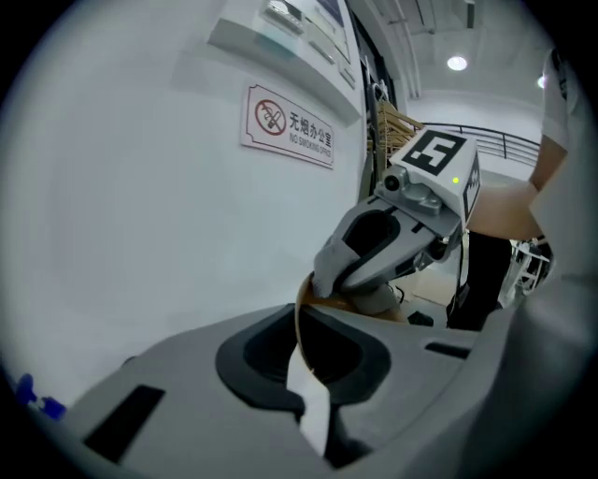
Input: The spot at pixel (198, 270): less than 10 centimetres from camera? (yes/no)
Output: No
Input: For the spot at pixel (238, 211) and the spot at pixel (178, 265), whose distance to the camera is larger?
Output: spot at pixel (238, 211)
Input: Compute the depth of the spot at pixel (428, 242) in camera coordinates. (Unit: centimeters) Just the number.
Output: 9.5
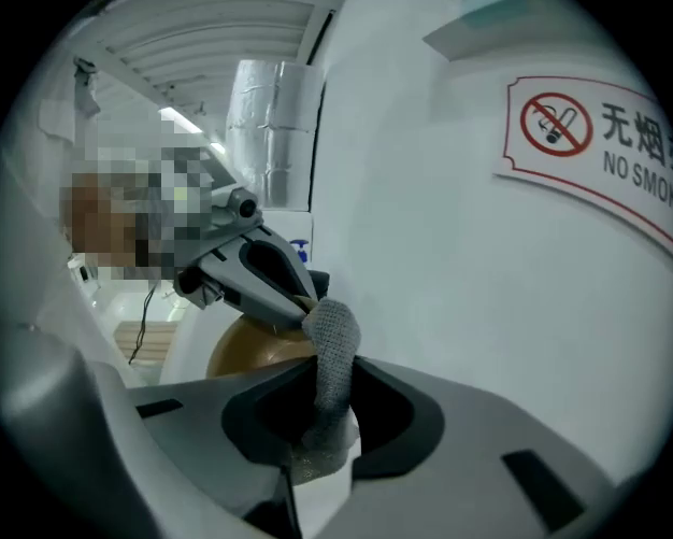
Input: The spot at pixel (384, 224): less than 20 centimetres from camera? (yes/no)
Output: No
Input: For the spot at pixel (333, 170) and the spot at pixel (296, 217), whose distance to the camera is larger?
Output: spot at pixel (296, 217)
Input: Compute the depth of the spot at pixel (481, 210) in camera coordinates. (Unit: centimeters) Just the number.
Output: 12.1
